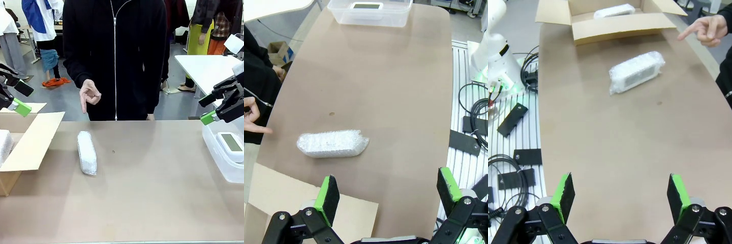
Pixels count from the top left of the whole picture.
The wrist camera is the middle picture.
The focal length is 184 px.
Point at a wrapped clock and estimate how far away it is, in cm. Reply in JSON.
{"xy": [333, 144], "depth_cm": 44.2}
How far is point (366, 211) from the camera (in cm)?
34.8
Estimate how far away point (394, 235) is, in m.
0.42
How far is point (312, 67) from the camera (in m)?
0.63
